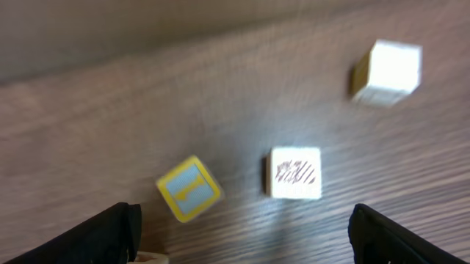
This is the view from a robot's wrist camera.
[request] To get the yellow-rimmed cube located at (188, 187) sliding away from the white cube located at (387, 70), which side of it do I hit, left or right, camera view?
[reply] Right
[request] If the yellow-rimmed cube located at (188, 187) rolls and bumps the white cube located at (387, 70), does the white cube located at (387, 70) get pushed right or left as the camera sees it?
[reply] Right
